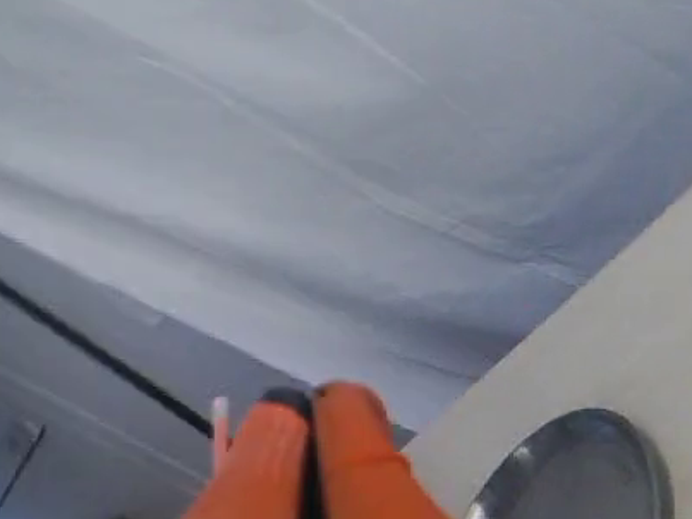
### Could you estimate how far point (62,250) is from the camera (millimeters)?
It's roughly 1156mm from the lens.

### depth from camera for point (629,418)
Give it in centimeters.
Roughly 62.4cm from the viewpoint.

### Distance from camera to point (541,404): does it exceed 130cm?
nope

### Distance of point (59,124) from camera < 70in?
yep

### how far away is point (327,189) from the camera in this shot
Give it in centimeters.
It's roughly 101.0cm from the lens.

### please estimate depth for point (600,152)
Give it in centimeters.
About 86.9cm from the camera.

